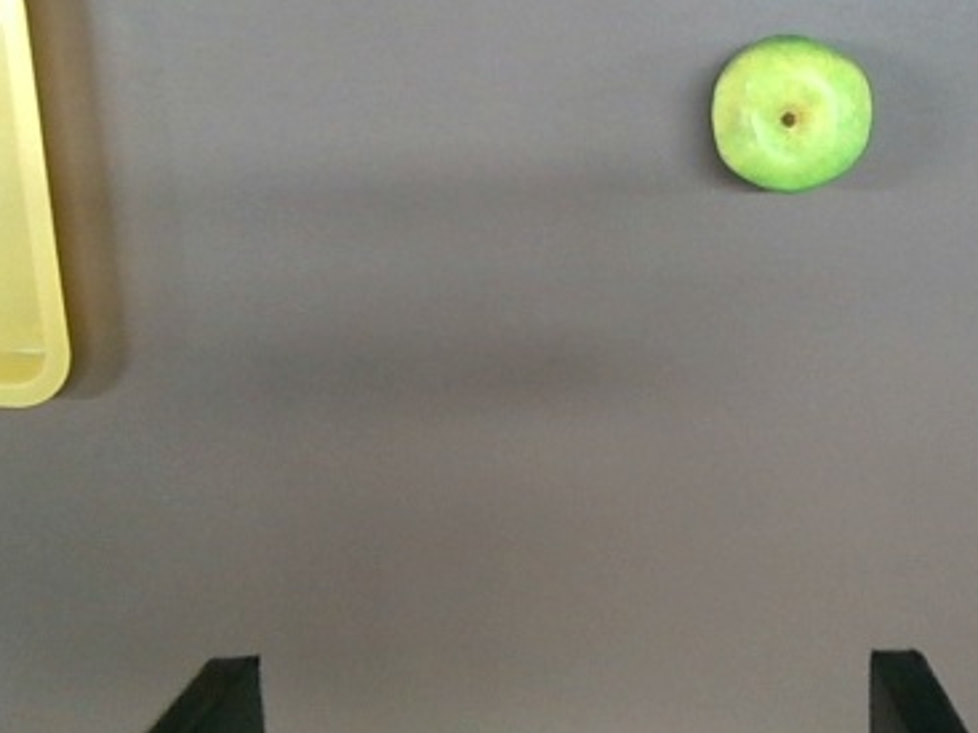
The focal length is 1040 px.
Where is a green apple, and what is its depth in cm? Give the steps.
Location: (792, 105)
Edge pixels: (712, 113), (870, 113)
Span in the image = 870 - 712 = 158 px
Physical span ≈ 7.6 cm
Distance = focal length × physical span / span in the image = 1040 × 7.6 / 158 = 50.0 cm
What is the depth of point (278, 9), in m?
0.561
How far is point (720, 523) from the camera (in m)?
0.622
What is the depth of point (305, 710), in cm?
68.2
